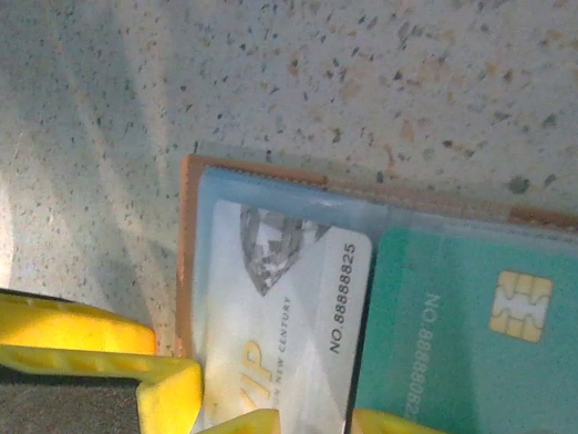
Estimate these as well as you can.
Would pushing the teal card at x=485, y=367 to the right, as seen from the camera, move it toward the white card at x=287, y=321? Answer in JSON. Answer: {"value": "no"}
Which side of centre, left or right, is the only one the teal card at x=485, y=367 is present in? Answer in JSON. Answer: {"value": "right"}
